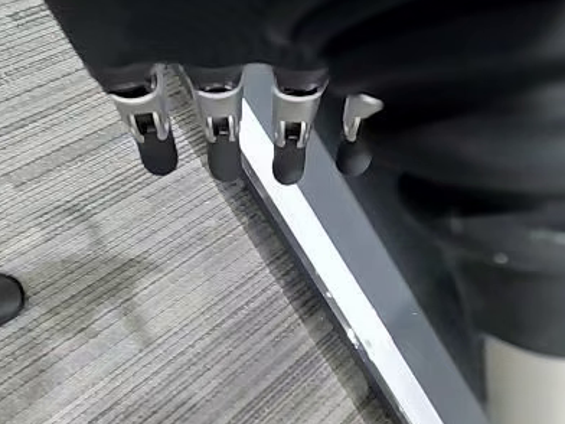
Could you check if pixel (250, 165) is closer to the camera than 70 centimeters? (Y/N)
Y
So how far is pixel (255, 7) from pixel (529, 189), in cm? Number only.
4.9
When you look at this photo, can you tell me which of the two, pixel (480, 294) or pixel (113, 120), is positioned farther away from the camera that took it?
pixel (113, 120)
I'd like the distance from the camera to pixel (255, 7). I need it in cm. Number only.
7.3
How long would a straight line from pixel (94, 206) to pixel (339, 287) be, in cm? Number only.
33.4
Out of pixel (94, 206) and pixel (529, 189), which is closer in?
pixel (529, 189)
At what distance from the camera does pixel (339, 287) appear, in cm? Number only.
54.8
Q: distance between pixel (250, 165) and pixel (113, 120), in cm? Number only.
22.0
